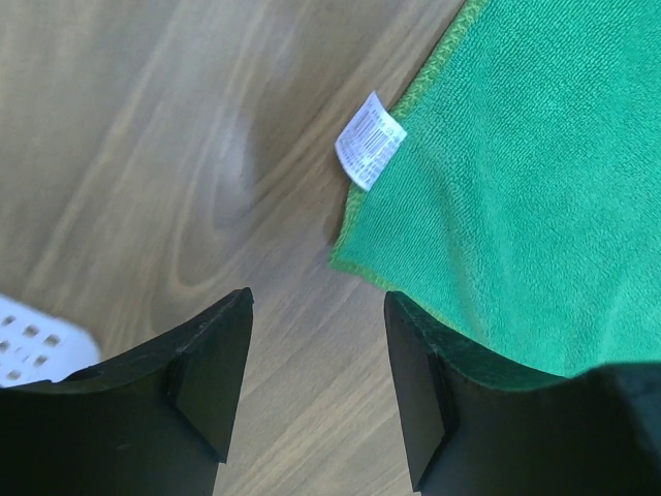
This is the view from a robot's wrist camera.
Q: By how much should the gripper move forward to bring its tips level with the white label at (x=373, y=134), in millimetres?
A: 43 millimetres
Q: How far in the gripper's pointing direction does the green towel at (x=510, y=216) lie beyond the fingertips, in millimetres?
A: 33 millimetres
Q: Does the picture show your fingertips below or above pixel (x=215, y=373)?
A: Above
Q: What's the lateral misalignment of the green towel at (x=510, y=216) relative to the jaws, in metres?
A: Right 0.078 metres
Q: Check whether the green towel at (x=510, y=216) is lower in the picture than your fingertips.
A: No
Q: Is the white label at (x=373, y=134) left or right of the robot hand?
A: Right
